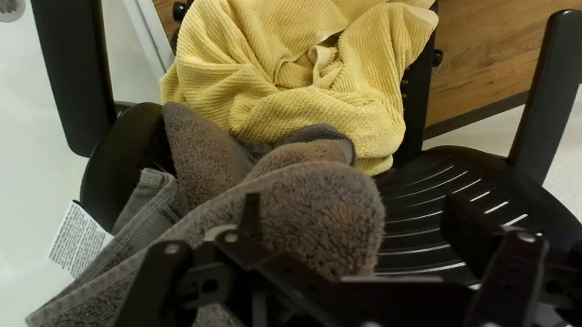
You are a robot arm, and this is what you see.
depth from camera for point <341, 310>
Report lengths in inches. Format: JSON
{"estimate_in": 2.9}
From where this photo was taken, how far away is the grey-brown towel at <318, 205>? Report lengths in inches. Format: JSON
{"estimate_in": 6.3}
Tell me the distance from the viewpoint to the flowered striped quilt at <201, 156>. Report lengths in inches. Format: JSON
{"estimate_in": null}
